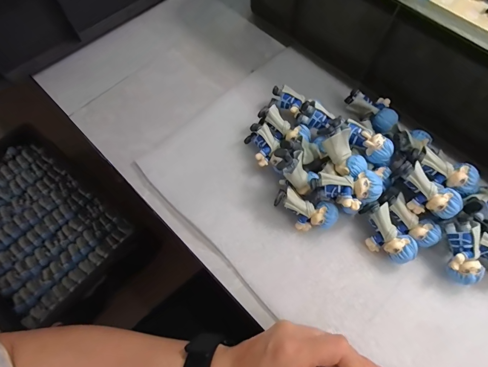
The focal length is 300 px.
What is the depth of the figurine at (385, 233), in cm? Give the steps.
Endpoints: (364, 206), (406, 263)
True size ~ 6.8 cm
Size in the image = sqrt((406 - 364)**2 + (263 - 206)**2) = 71 px
Distance = focal length * true size / size in the image = 300 * 6.8 / 71 = 28.7 cm
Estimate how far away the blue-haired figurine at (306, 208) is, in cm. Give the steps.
Endpoints: (275, 198), (336, 222)
True size ~ 6.5 cm
Size in the image = sqrt((336 - 275)**2 + (222 - 198)**2) = 66 px
Distance = focal length * true size / size in the image = 300 * 6.5 / 66 = 29.5 cm
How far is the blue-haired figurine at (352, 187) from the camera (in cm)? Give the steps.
Endpoints: (313, 192), (383, 187)
True size ~ 6.5 cm
Size in the image = sqrt((383 - 313)**2 + (192 - 187)**2) = 70 px
Distance = focal length * true size / size in the image = 300 * 6.5 / 70 = 27.9 cm
